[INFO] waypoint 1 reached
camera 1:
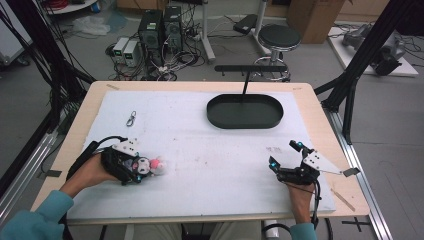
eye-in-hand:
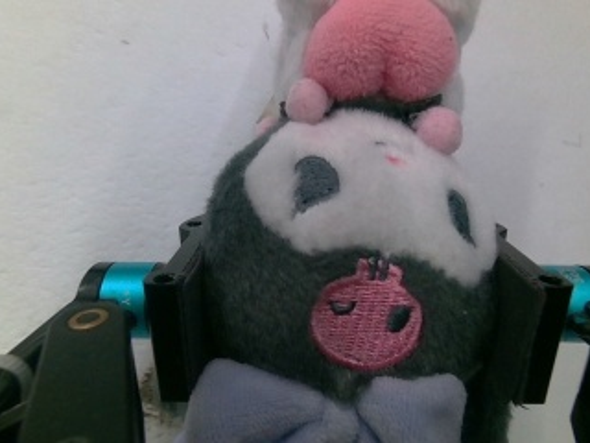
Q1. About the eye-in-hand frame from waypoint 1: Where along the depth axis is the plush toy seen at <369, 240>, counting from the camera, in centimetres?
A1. approx. 5.8 cm

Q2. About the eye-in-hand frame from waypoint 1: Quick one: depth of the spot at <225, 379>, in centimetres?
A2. approx. 6.0 cm

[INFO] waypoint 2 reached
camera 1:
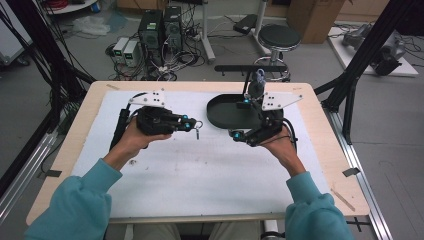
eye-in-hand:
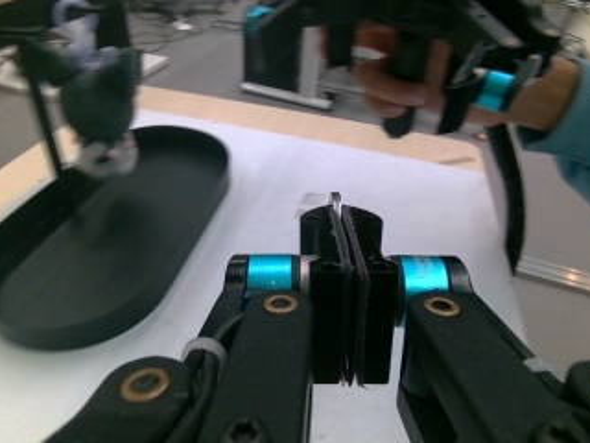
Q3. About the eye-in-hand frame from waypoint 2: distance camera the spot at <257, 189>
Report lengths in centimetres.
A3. approx. 45.9 cm

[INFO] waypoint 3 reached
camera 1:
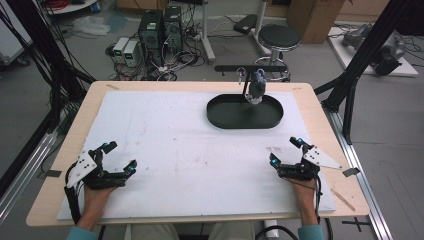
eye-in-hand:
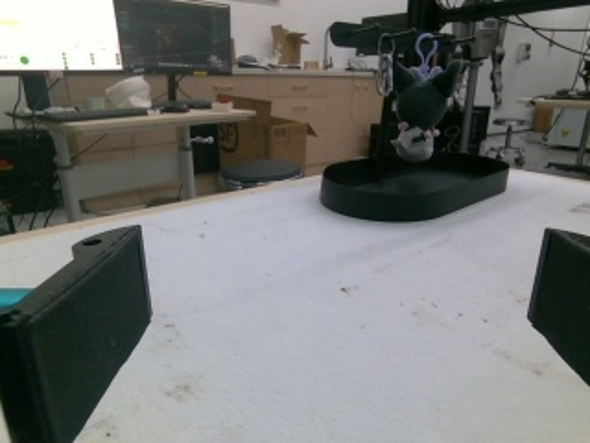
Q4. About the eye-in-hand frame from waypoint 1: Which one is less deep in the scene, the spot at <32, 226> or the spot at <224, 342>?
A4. the spot at <224, 342>

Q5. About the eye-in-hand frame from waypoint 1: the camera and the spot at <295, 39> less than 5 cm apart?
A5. no

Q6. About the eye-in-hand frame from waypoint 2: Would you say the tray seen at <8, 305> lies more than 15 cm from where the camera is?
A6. yes

